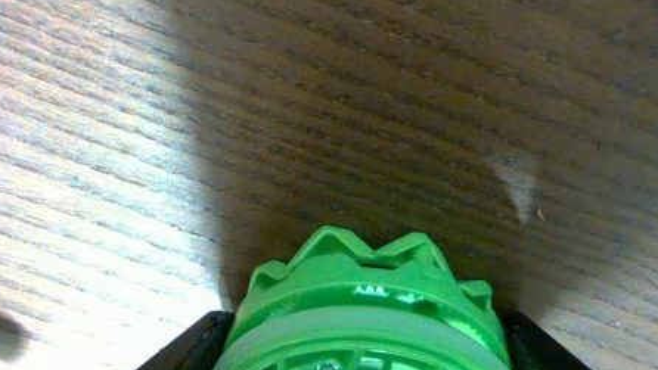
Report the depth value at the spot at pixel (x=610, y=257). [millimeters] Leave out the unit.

83

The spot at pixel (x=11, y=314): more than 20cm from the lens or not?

No.

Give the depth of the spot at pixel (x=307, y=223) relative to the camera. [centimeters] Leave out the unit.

8.6

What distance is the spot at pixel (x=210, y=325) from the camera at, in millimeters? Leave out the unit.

88

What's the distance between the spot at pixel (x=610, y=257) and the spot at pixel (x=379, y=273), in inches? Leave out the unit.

1.7

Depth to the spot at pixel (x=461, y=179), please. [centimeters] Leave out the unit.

7.8

